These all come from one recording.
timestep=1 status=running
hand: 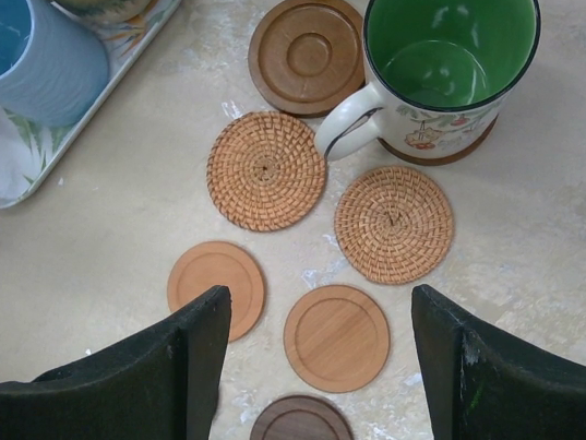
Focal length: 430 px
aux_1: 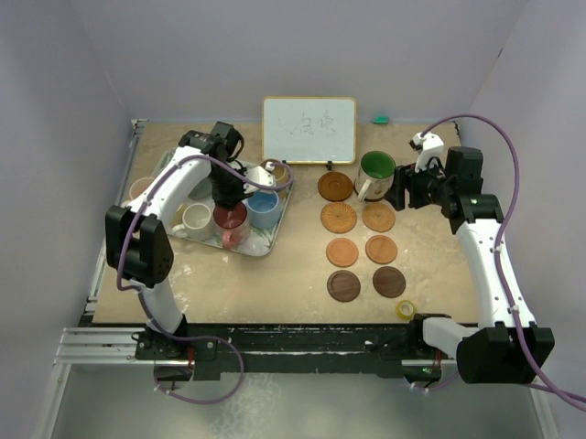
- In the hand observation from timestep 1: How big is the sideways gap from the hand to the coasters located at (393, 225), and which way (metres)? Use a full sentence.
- Relative to the jaws, the side-to-side position of the coasters located at (393, 225) is 0.060 m right.
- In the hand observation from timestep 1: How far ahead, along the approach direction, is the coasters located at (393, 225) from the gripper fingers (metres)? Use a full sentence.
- The remaining forward travel before the fingers are even with the coasters located at (393, 225) is 0.159 m.
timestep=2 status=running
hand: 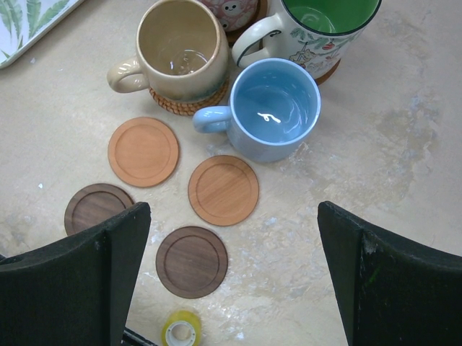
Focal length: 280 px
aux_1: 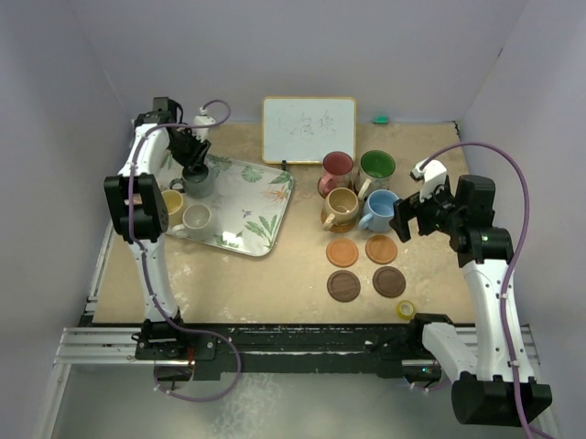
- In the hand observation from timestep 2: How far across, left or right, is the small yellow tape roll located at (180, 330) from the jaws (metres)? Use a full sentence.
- Compared with the fingertips, the small yellow tape roll located at (180, 330) sits off to the side by 0.067 m left.
